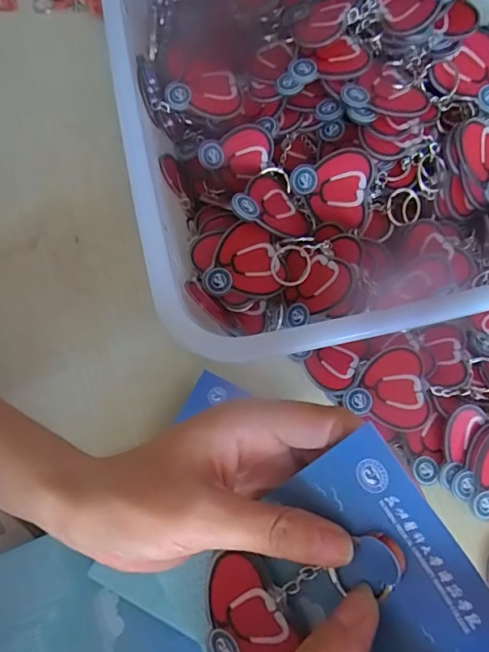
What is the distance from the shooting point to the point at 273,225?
0.985 ft

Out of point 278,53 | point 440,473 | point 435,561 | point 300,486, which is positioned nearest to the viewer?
point 435,561

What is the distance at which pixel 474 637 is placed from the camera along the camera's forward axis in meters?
0.147

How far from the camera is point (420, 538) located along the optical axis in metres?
0.158

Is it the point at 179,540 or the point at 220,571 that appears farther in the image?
the point at 220,571

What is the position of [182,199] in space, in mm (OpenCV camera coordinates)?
(-44, -90, 340)

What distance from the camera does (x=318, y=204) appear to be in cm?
31.4

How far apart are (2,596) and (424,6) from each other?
436mm

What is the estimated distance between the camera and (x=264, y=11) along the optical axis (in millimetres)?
331

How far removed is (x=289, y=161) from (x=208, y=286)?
0.112 m

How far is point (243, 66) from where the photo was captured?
1.069 ft

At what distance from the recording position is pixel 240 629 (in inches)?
7.83

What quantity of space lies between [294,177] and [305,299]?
0.279ft

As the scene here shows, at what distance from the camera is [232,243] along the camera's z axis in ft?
1.004

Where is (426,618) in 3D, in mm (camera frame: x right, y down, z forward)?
(61, 99, 158)

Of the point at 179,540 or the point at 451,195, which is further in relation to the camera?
the point at 451,195

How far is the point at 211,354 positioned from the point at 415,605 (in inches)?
5.85

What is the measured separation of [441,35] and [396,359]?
20.7 centimetres

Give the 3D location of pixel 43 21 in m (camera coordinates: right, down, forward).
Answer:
(-0.192, -0.291, 0.460)

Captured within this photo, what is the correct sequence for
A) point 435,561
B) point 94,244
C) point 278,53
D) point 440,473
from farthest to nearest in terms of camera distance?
point 94,244
point 278,53
point 440,473
point 435,561

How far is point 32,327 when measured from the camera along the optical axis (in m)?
0.348

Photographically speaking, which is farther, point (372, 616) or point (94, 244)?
point (94, 244)

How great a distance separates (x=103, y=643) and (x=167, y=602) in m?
0.042
